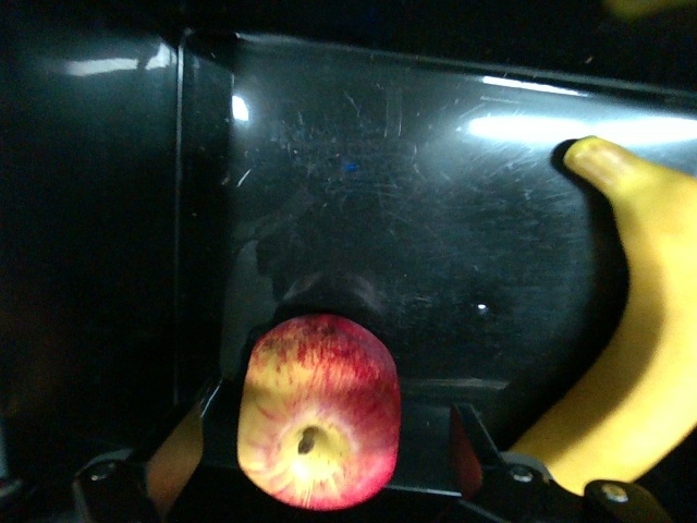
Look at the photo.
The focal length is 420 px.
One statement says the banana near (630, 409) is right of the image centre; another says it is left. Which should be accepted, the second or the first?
the first
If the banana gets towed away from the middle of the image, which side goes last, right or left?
left
